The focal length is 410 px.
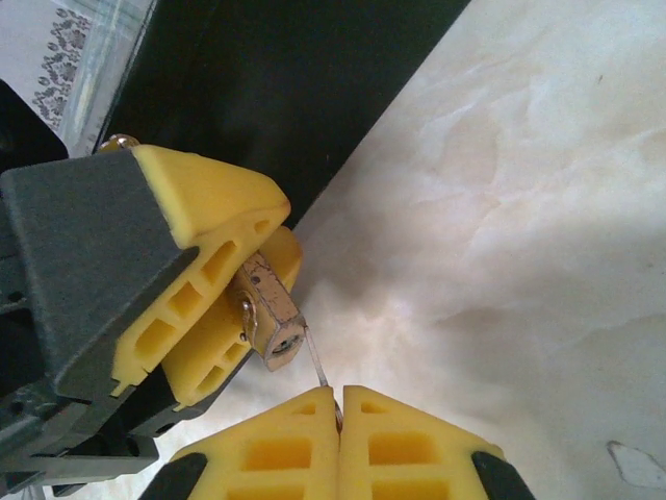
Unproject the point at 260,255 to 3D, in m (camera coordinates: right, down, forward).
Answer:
(-0.021, 0.000, 0.116)

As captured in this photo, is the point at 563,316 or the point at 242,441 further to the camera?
the point at 563,316

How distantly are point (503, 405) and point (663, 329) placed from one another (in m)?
0.039

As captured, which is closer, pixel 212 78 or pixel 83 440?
pixel 83 440

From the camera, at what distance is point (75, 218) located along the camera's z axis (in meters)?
0.094

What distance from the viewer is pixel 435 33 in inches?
5.51

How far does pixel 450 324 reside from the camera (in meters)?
0.118

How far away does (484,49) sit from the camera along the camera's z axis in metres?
0.127

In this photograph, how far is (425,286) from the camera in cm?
12.7

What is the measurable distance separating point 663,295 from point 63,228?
0.129m

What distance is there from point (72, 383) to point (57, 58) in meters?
0.757

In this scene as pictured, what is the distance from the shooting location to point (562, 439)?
9.0 cm

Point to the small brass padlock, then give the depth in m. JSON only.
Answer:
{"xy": [269, 314], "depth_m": 0.105}

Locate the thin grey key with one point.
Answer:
[317, 365]

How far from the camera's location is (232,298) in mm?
120

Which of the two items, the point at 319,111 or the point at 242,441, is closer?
the point at 242,441

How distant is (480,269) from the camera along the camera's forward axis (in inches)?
4.48

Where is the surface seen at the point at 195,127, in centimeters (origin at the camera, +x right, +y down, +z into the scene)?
(-4.4, -4.0, 13.0)
